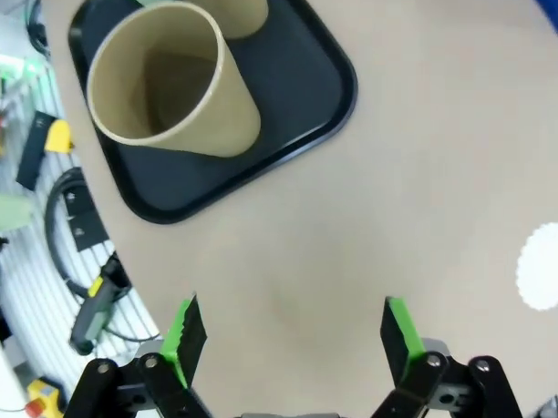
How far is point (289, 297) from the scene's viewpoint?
1.030 ft

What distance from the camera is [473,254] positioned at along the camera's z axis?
0.286 meters

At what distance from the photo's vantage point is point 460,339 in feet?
0.951

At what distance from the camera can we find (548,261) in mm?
270

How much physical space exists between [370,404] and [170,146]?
321 millimetres

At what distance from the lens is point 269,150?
0.307 metres

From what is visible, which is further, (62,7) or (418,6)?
(62,7)

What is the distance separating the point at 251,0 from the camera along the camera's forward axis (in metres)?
0.251

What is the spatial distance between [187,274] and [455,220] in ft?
0.899

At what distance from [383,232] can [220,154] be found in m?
0.165

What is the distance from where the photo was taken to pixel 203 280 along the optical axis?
32.6cm

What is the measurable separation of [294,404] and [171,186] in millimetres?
267

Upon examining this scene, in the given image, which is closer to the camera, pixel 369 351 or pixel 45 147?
pixel 369 351

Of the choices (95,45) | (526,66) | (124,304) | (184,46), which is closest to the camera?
(184,46)

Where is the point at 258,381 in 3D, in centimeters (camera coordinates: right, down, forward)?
(-2.3, 18.4, 32.1)

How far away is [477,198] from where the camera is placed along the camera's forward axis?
0.284 m

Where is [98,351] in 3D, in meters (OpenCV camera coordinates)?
(-0.335, 0.261, 0.508)
